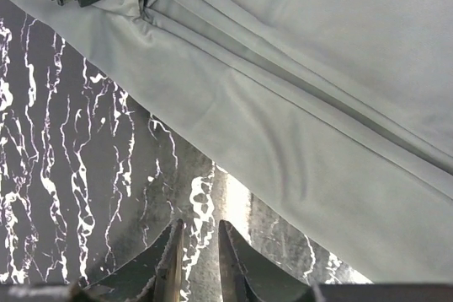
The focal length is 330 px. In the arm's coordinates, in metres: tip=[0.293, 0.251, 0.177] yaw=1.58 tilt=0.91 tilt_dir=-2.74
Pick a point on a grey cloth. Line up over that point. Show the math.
Grey cloth: at (321, 88)
Where the gripper would land: (284, 198)
Error right in the picture ≈ 0.032 m
Error up in the picture ≈ 0.092 m
Picture right, in the arm's axes = (cos(yaw), sin(yaw)) = (cos(1.58), sin(1.58)) = (-0.009, 1.000)
Picture up, in the arm's axes = (-sin(yaw), cos(yaw)) = (-1.000, -0.009)
Move = error right · picture right + error up · picture up = 0.032 · (-0.009, 1.000) + 0.092 · (-1.000, -0.009) = (-0.092, 0.031) m
New position = tip + move = (0.293, 0.251) + (-0.092, 0.031) = (0.201, 0.282) m
Length of the move = √((-0.092)² + 0.031²) = 0.097 m
Already lined up (within 0.02 m)? 0.097 ≥ 0.02, so no
